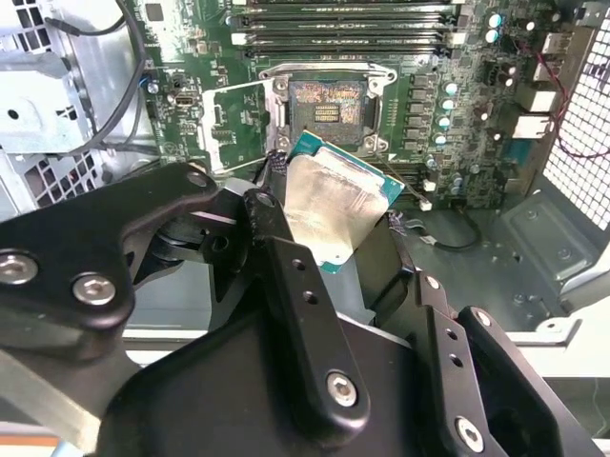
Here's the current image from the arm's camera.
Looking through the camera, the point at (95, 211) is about 3 inches away.
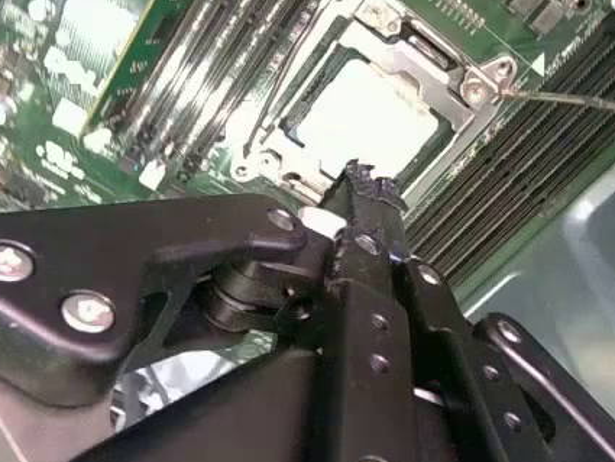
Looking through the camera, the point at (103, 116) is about 8 inches away.
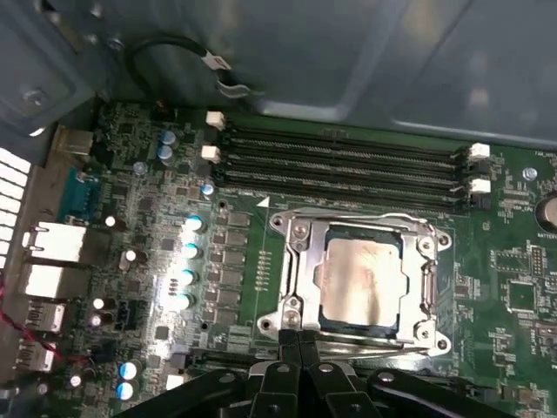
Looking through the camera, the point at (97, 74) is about 6 inches away.
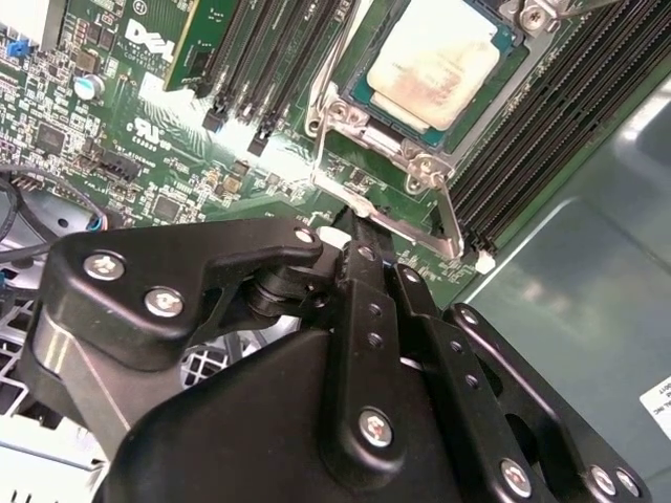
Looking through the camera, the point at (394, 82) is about 7 inches away.
